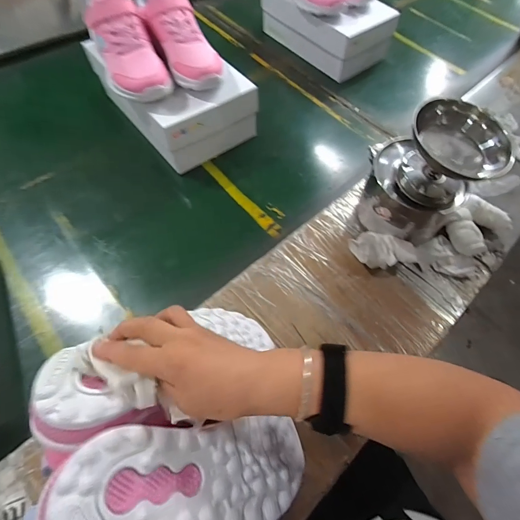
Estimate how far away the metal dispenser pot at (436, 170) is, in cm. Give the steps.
Opposite edges: (363, 227), (494, 117)
Physical size ≈ 24.5 cm
Apparent size = √((494 - 363)² + (227 - 117)²) = 171 px
Focal length ≈ 330 px
Depth = focal length × physical size / apparent size = 330 × 24.5 / 171 = 47.3 cm
